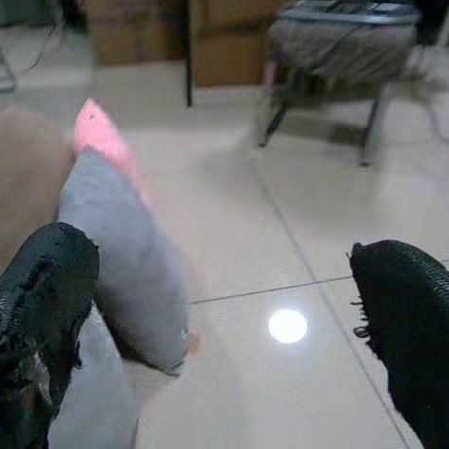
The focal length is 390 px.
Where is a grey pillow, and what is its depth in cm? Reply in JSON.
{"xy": [140, 298], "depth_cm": 60.5}
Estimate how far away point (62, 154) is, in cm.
72.1
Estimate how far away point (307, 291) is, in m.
0.903
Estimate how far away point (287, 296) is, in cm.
89.4
